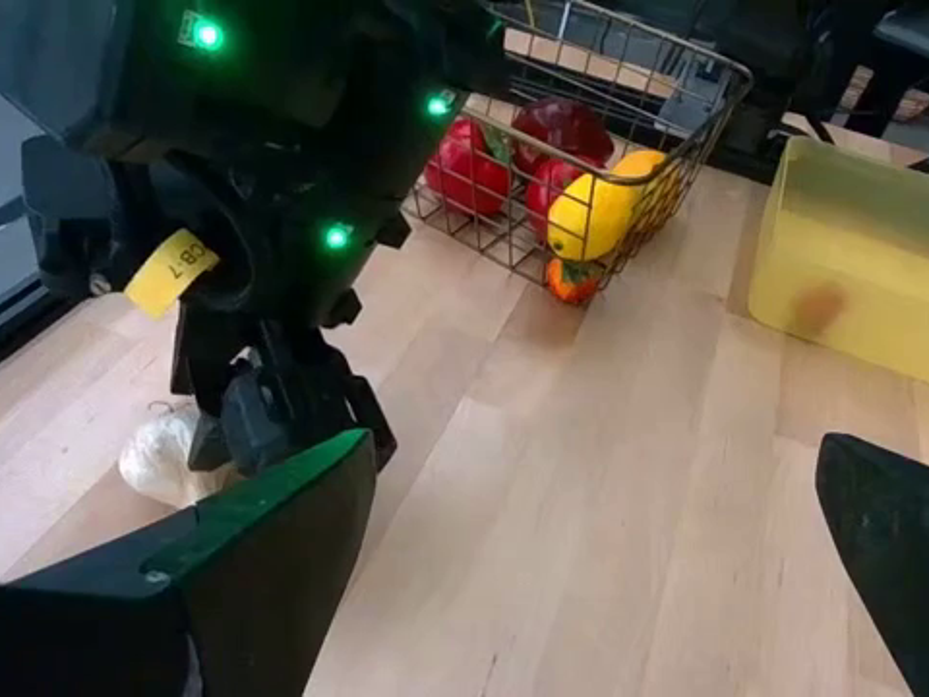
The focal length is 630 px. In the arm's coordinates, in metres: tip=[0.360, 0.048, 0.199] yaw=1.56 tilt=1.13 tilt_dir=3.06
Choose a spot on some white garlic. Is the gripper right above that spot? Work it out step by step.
White garlic: at (161, 455)
Going straight down, the gripper lands: below the image
Gap right in the image ≈ -0.157 m
Gap up in the image ≈ 0.099 m
Image right, in the arm's axes = (cos(yaw), sin(yaw)) = (cos(1.56), sin(1.56)) = (0.011, 1.000)
Image up, in the arm's axes = (-sin(yaw), cos(yaw)) = (-1.000, 0.011)
Move = gap right * image right + gap up * image up = -0.157 * (0.011, 1.000) + 0.099 * (-1.000, 0.011) = (-0.101, -0.156) m
Goal = tip + move = (0.360, 0.048) + (-0.101, -0.156) = (0.259, -0.108) m
Length of the move = sqrt((-0.101)^2 + (-0.156)^2) = 0.186 m
Lined up (within 0.02 m)? 0.186 >= 0.02, so no
